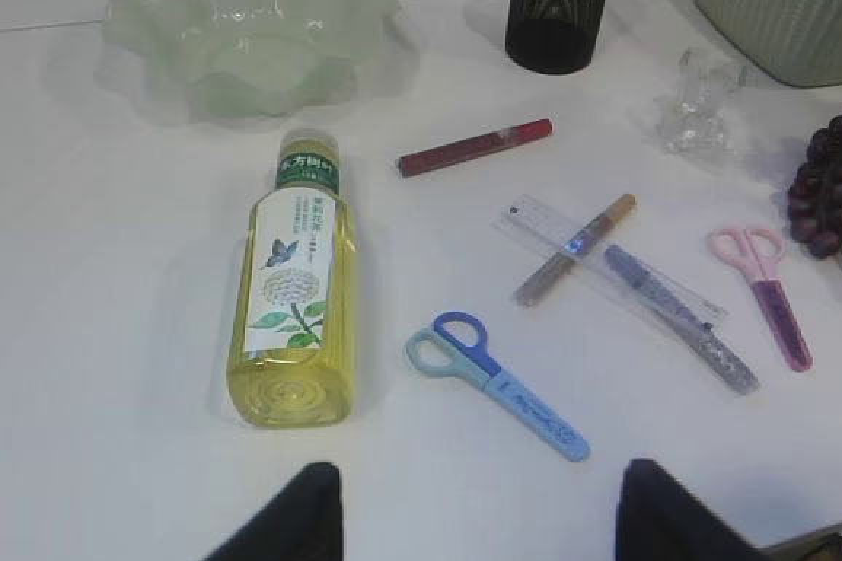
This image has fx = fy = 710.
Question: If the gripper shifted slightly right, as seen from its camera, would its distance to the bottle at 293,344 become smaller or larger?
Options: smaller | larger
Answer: larger

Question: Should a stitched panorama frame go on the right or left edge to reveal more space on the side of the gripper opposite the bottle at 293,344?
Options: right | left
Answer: right

